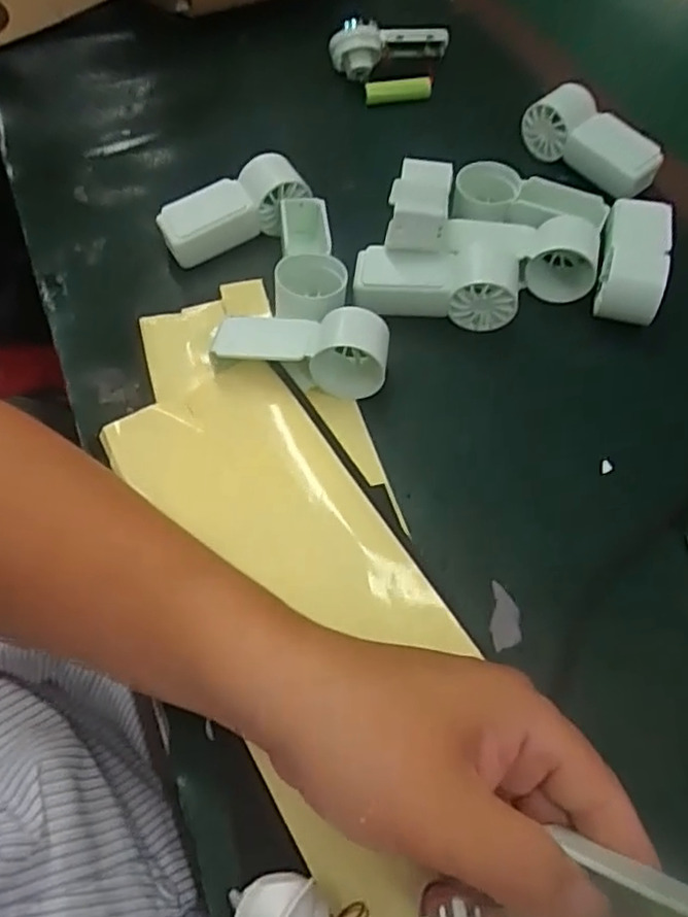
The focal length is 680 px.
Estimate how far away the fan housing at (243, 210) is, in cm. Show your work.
Edge pixels: (169, 251), (303, 178)
True size: about 9.5 cm
Size in the image = sqrt((303 - 169)^2 + (251 - 178)^2) = 153 px
Depth = focal length * true size / size in the image = 680 * 9.5 / 153 = 42.2 cm
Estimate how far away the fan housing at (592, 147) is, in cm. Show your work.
Edge pixels: (534, 102), (646, 189)
True size: about 9.7 cm
Size in the image = sqrt((646 - 534)^2 + (189 - 102)^2) = 142 px
Depth = focal length * true size / size in the image = 680 * 9.7 / 142 = 46.5 cm
